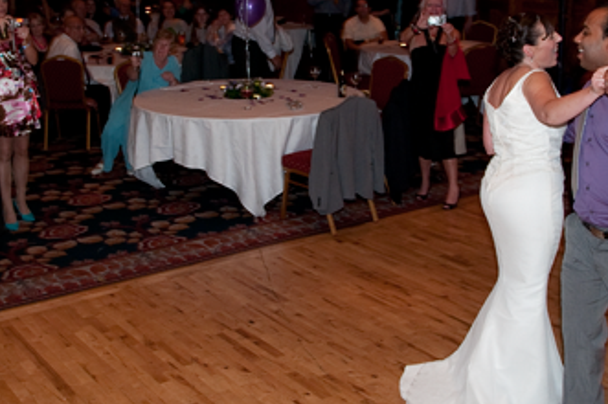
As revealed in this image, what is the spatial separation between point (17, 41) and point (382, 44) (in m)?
4.60

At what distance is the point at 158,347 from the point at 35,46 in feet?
9.64

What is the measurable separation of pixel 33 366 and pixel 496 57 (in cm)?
622

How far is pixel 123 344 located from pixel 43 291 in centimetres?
91

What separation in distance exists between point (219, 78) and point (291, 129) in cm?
206

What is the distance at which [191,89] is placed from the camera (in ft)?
23.4

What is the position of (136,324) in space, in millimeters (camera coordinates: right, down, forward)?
(-870, 633, 4603)

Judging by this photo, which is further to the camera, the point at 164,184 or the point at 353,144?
the point at 164,184

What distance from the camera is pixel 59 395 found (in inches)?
153

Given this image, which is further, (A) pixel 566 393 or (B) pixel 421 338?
(B) pixel 421 338

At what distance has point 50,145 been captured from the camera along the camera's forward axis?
871 cm

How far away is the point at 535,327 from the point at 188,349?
1726 mm

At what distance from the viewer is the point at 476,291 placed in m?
5.01

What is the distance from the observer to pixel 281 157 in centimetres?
607

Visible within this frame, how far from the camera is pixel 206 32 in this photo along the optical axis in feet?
32.2

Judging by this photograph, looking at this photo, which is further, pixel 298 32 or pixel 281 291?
pixel 298 32

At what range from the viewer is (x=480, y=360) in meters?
3.46

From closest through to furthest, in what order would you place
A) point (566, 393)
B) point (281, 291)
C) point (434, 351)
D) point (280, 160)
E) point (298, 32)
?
point (566, 393)
point (434, 351)
point (281, 291)
point (280, 160)
point (298, 32)

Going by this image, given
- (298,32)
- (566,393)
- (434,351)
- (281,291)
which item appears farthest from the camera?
(298,32)

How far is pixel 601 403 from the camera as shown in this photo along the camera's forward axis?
336 cm

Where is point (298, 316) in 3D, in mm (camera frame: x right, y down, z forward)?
(-32, 599, 4697)

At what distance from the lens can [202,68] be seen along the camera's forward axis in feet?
25.9

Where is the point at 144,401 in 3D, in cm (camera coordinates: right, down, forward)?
(-69, 85, 383)
